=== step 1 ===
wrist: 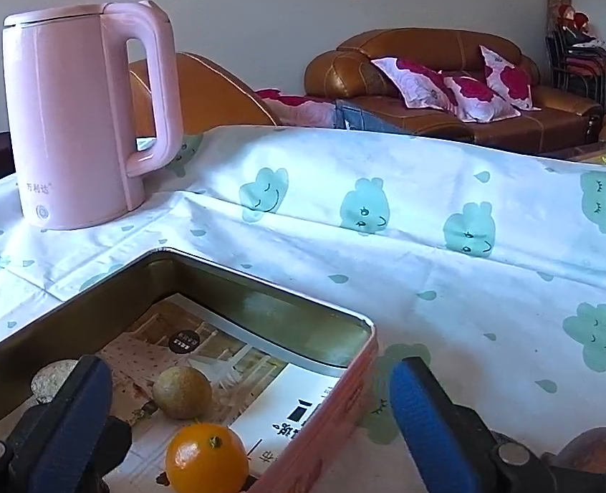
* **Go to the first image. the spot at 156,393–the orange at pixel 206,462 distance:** 6.3cm
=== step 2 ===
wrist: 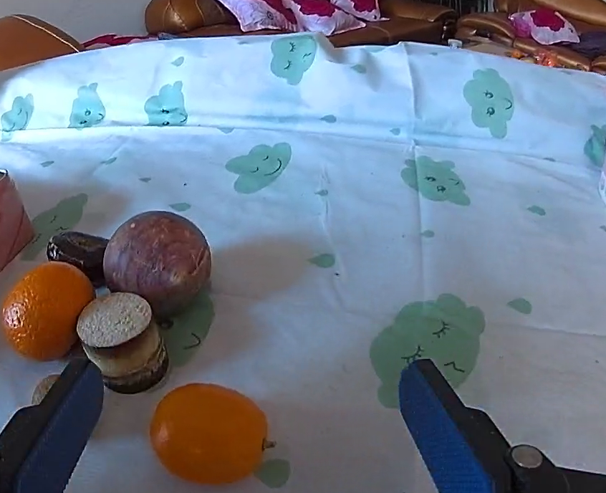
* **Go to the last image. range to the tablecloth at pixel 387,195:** 27.7cm
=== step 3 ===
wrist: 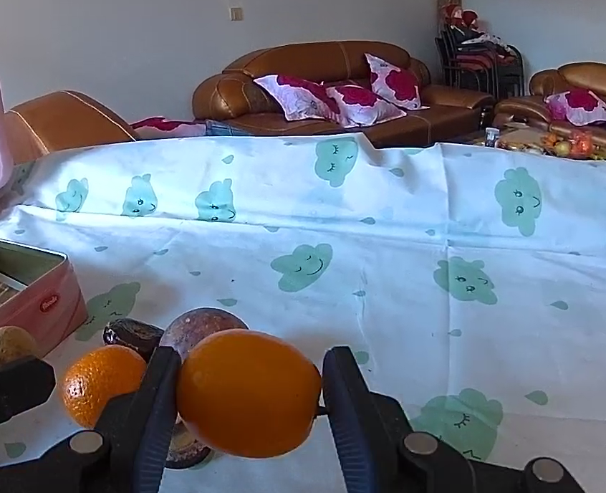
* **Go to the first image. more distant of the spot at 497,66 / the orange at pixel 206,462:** the spot at 497,66
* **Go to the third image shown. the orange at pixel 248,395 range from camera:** 10.2cm
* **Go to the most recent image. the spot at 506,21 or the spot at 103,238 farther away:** the spot at 506,21
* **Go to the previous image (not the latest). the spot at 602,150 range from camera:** 31.5cm
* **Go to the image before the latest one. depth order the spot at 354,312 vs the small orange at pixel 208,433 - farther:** the spot at 354,312
